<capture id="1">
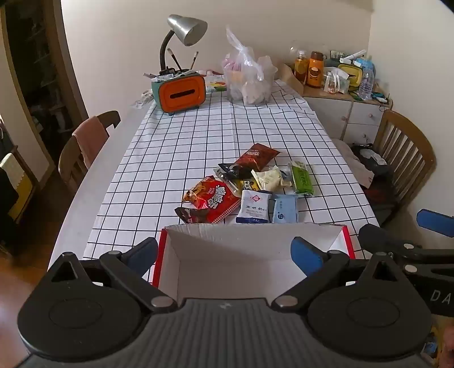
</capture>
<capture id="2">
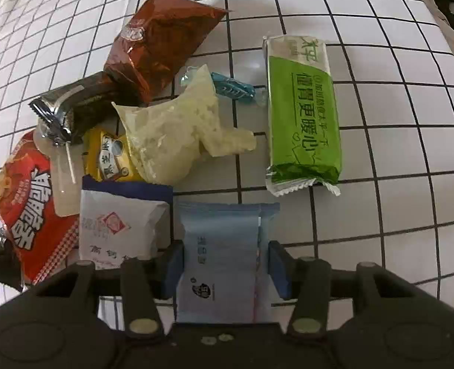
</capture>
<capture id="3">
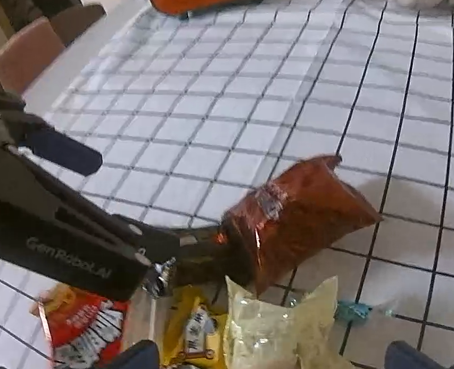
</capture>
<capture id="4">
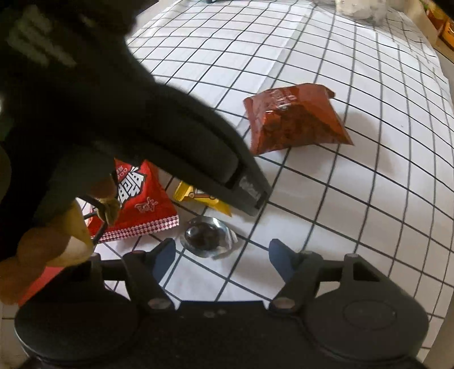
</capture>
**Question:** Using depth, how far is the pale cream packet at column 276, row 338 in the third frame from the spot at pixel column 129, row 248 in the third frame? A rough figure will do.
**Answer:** 10 cm

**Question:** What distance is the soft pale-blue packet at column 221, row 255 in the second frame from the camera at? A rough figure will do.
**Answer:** 13 cm

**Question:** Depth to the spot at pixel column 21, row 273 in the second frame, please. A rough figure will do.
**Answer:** 17 cm

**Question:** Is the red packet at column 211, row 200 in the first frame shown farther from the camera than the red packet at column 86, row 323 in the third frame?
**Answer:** Yes

